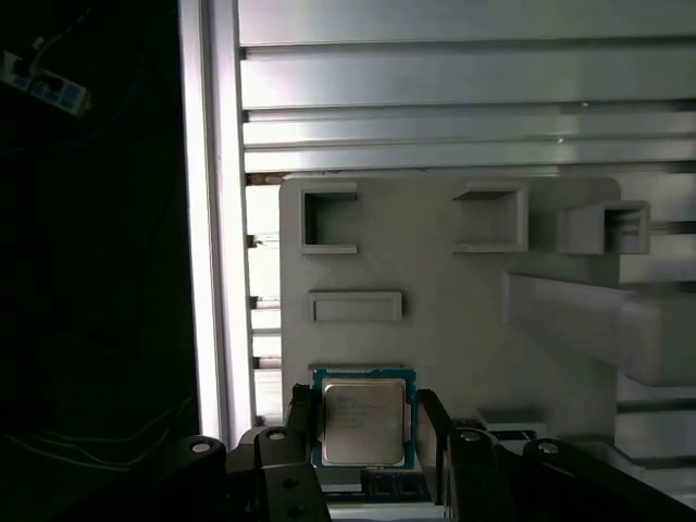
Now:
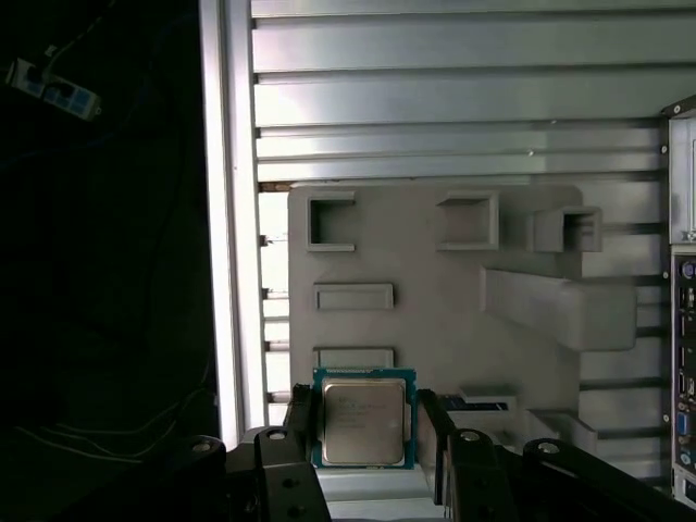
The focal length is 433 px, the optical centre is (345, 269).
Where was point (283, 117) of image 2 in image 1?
[274, 99]
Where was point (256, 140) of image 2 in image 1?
[243, 125]
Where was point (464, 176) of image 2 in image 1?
[483, 167]
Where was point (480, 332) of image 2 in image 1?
[501, 346]
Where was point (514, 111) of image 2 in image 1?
[541, 91]
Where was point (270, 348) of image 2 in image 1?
[259, 365]
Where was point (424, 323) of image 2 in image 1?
[437, 337]
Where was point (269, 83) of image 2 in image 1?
[257, 59]
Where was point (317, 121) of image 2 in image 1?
[312, 103]
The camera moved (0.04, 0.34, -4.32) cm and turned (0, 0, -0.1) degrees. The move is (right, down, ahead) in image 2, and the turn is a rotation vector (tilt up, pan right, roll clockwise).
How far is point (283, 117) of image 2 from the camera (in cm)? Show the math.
Match in image 1: (274, 99)
Lens distortion: small
Corrected for the turn = (274, 99) rotated by (0, 0, 0.1) degrees = (274, 99)
Disparity in y = 99 - 117 = -18 px
Pixels from centre = 99 - 269 = -170 px
Depth = (focal length · move down - pixels from centre · move ahead) / disparity = (433 · 0.34 - (-170) · (-4.32)) / (-18) = (147.22 - 734.4) / (-18) = -587.18 / (-18) = 32.6 cm
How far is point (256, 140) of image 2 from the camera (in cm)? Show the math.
Match in image 1: (243, 125)
Lens distortion: small
Corrected for the turn = (243, 125) rotated by (0, 0, 0.1) degrees = (243, 125)
Disparity in y = 125 - 140 = -15 px
Pixels from centre = 125 - 269 = -144 px
Depth = (focal length · move down - pixels from centre · move ahead) / disparity = (433 · 0.34 - (-144) · (-4.32)) / (-15) = (147.22 - 622.08) / (-15) = -474.86 / (-15) = 31.7 cm
